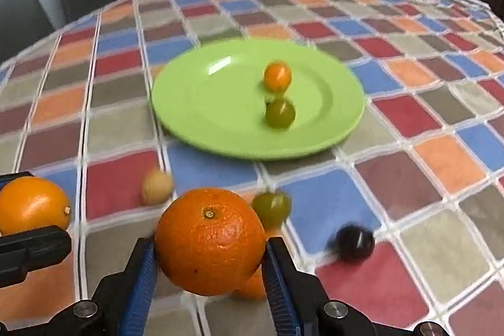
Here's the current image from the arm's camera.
Pushing the green plate at (209, 94) to the small orange fruit at (209, 238) moves it, in depth from the camera, closer
In this shot, the vertical image direction of the small orange fruit at (209, 238) with respect to the green plate at (209, 94) is down.
the on-screen vertical direction for getting the green plate at (209, 94) to the green tomato at (272, 207) is down
Relative to the small orange fruit at (209, 238), the green tomato at (272, 207) in camera depth is farther.
